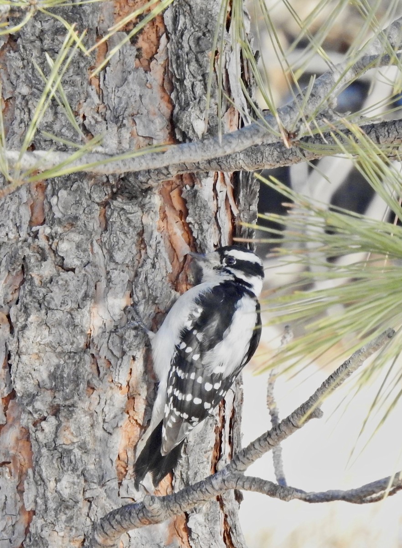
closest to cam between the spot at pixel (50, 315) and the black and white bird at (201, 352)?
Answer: the spot at pixel (50, 315)
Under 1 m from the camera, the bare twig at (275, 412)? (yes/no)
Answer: yes
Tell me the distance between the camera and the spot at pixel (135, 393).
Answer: 0.593 m
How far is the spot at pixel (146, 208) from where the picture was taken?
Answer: 0.591 m
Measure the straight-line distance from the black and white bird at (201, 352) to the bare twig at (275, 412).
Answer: 0.092 m
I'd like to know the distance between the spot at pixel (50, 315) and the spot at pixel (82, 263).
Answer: 0.037 m
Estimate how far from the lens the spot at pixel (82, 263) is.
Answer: 0.575 m
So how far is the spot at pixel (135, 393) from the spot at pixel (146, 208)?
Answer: 0.118 m
